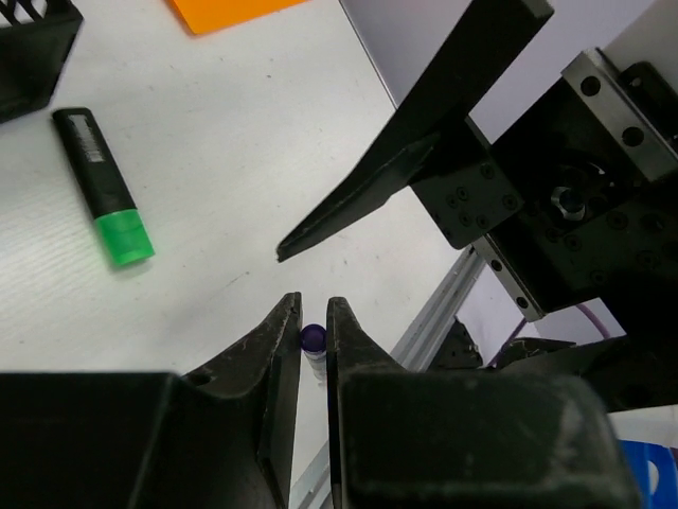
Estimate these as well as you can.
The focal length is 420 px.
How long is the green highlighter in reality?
11cm
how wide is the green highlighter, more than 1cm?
Yes
